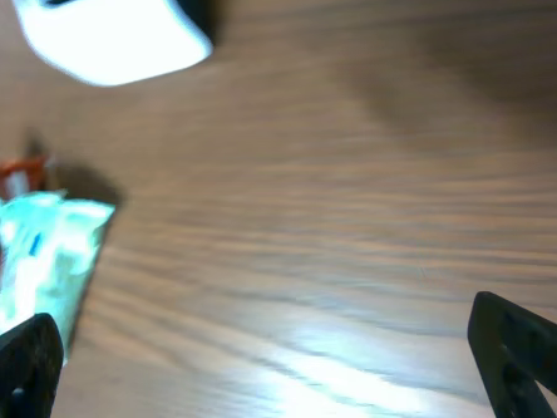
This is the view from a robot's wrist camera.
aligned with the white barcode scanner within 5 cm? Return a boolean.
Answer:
false
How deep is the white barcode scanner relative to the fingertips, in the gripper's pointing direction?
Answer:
15 cm
